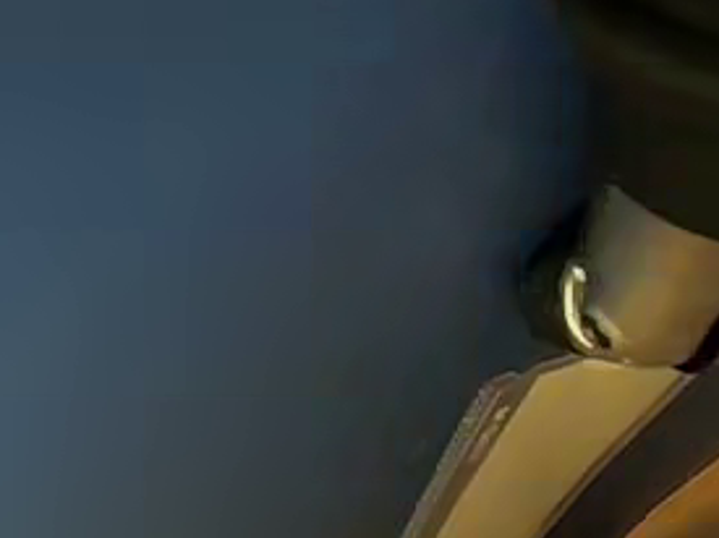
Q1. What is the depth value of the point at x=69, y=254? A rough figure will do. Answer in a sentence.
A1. I'd estimate 70mm.

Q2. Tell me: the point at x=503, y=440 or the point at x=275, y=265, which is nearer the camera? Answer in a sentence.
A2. That would be the point at x=275, y=265.

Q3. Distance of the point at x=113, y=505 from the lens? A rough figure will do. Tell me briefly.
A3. Estimated at 99mm.

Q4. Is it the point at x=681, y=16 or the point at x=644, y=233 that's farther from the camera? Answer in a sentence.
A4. That would be the point at x=644, y=233.

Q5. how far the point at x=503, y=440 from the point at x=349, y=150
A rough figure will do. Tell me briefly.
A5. Straight line: 72mm.

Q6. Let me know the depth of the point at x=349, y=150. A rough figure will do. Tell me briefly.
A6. Close to 79mm.

